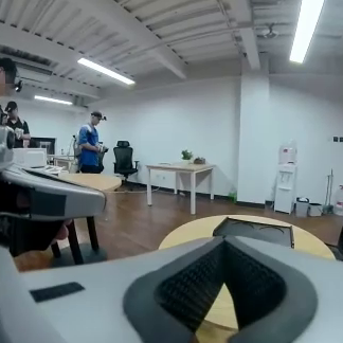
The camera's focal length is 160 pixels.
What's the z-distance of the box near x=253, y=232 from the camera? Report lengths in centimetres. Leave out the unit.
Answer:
44.1
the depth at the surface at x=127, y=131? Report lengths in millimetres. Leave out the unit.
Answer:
4632
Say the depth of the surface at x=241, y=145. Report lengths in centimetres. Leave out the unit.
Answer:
265.6
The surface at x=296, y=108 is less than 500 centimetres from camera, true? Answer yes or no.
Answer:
yes
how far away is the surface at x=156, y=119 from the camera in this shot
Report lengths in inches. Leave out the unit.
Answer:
157.4
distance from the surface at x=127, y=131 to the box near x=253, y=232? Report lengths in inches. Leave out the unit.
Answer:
183.0
